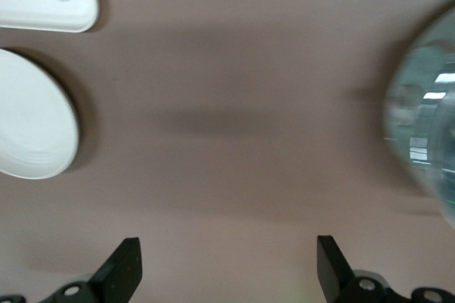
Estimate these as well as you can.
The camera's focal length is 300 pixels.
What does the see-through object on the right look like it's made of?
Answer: Clear glass or plastic
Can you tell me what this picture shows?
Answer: Two dark gripper fingers reach in from the bottom over a plain brownish-pink surface, with white dishware at the left and a clear, rounded object at the right edge.
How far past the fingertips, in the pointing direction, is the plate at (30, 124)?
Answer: Around 291 mm to go.
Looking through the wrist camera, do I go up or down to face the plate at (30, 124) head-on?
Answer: I'd say up.
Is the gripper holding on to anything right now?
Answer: No, nothing
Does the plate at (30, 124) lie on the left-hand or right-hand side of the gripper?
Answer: I'd say left.
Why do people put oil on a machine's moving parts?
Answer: Oil reduces friction, so the parts move smoothly and wear out more slowly.
